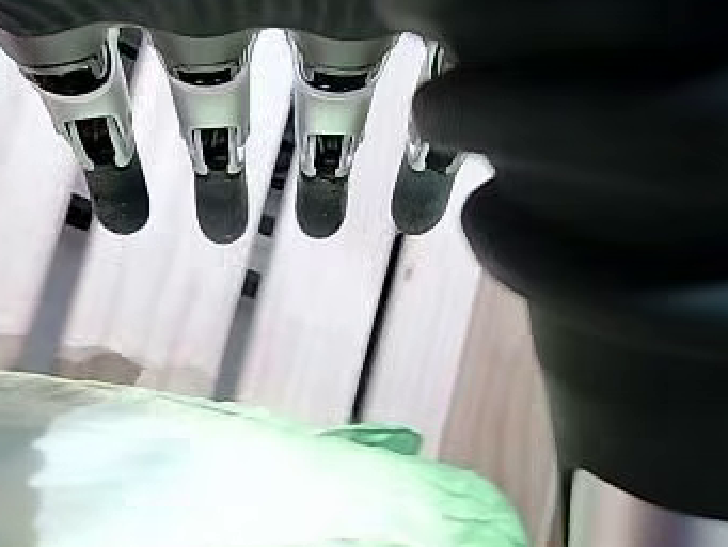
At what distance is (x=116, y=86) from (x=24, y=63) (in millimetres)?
21

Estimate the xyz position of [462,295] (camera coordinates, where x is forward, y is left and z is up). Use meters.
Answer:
(0.356, -0.050, -0.013)

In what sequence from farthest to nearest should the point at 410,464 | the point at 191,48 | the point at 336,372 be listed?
the point at 336,372, the point at 410,464, the point at 191,48

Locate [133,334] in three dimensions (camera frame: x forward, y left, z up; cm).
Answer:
(24.1, 8.6, -2.2)

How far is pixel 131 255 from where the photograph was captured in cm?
24.2

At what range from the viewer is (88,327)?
0.231 metres

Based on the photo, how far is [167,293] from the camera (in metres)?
0.250

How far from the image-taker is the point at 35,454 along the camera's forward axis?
0.138 meters

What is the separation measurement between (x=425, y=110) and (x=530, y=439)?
26.7 cm

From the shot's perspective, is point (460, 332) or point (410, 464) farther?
point (460, 332)

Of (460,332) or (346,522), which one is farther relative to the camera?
(460,332)

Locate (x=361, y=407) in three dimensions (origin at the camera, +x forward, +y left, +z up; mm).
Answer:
(310, 1, -63)

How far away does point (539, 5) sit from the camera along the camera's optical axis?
5.3 cm

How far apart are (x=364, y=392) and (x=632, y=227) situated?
0.869 ft

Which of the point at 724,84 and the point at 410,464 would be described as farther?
the point at 410,464

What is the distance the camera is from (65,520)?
13.5 centimetres

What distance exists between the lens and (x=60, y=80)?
12.4cm

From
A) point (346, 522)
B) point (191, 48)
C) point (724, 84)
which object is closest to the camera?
point (724, 84)

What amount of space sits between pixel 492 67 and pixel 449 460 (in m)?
0.295

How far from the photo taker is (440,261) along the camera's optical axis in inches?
13.64

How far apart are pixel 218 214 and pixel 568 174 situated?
12.9 cm

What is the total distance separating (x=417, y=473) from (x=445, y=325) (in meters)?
0.122

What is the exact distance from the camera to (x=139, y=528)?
5.73 inches
